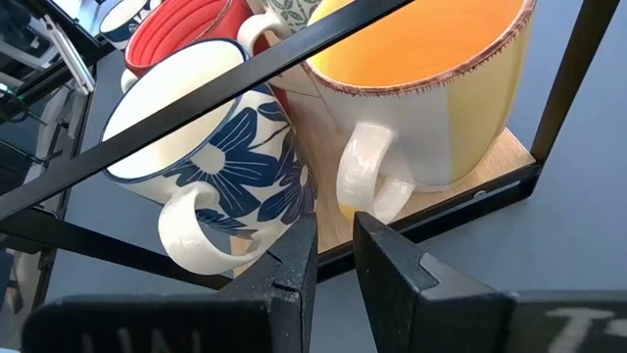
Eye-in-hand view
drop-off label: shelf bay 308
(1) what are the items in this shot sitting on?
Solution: They're on a light wooden shelf or tray held in a black metal frame.
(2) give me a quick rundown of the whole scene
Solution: Dark gripper fingers at the bottom of the view point toward a group of mugs on a wooden shelf with a black frame. One mug has blue flowers on white, another is pale outside with an orange inside, and there's a red one further back. The surface around the shelf is a plain grey-blue.
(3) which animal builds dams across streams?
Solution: The beaver
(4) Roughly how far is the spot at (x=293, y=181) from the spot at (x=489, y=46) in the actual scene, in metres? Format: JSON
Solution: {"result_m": 0.113}
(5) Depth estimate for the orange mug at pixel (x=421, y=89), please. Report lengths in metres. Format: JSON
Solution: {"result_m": 0.128}
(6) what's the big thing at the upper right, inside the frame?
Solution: A mug with an orange interior
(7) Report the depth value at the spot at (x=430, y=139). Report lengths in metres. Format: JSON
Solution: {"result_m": 0.151}
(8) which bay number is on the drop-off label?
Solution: The label says shelf bay 308.
